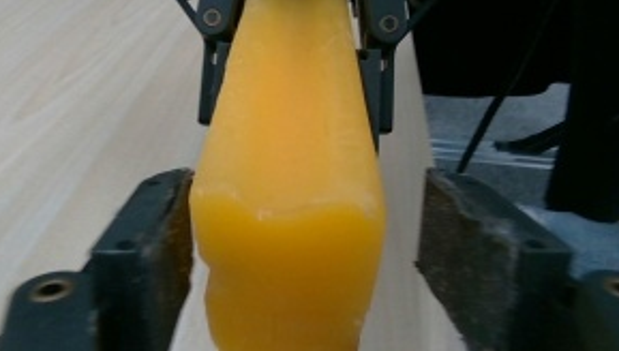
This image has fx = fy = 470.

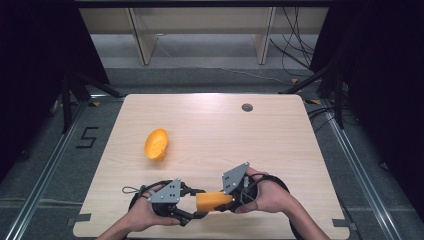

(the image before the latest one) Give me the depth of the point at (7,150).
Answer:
That's 248 mm.
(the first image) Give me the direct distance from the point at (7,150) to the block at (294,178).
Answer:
roughly 242 mm
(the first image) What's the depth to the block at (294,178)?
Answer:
Roughly 76 mm from the viewpoint.
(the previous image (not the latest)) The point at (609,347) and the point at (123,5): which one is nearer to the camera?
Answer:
The point at (609,347) is closer.
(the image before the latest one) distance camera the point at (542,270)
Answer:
73 mm or so.
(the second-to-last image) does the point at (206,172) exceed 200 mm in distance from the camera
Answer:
no
